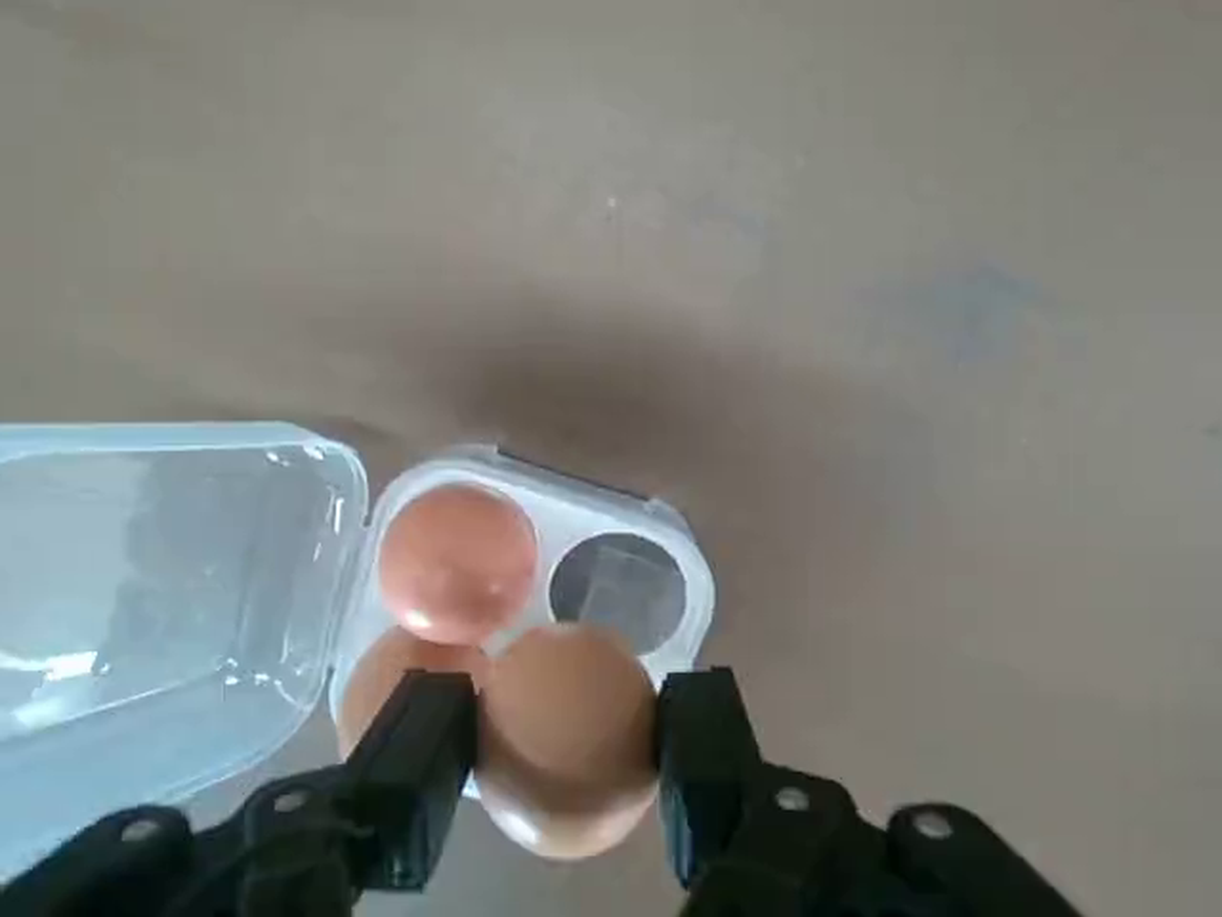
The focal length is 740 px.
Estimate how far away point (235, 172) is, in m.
0.220
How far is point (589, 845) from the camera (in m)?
0.125
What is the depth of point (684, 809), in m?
0.102
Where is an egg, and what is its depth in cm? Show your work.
Pixel: (566, 774)
Opposite edges: (566, 625), (566, 858)
Span in the image = 858 - 625 = 233 px
Physical span ≈ 3.9 cm
Depth = focal length * physical span / span in the image = 740 * 3.9 / 233 = 12.4 cm
